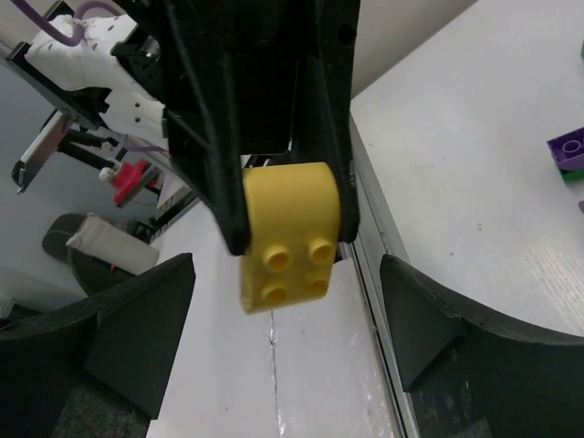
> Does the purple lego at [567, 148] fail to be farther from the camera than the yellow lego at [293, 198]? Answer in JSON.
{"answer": "no"}
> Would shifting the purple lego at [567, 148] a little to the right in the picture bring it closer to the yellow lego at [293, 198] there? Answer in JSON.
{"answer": "no"}
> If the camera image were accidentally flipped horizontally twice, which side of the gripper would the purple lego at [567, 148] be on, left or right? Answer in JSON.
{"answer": "right"}
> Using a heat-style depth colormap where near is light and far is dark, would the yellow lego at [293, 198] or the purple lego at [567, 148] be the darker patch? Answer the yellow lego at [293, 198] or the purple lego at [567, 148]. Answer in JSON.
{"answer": "the purple lego"}
